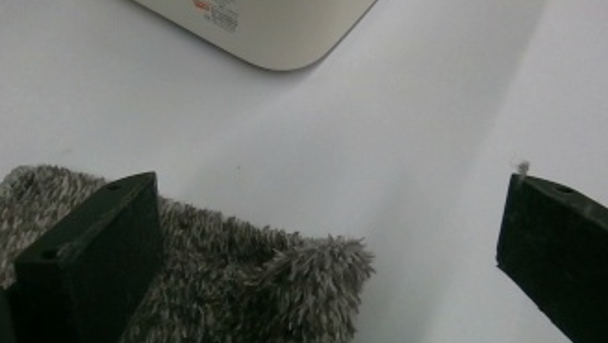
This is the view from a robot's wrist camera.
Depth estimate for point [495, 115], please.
Approx. 222 millimeters

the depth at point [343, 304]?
Approx. 103 millimeters

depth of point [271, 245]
Approx. 154 millimeters

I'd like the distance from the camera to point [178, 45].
Approx. 227 millimeters

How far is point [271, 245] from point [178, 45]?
Approx. 138 millimeters

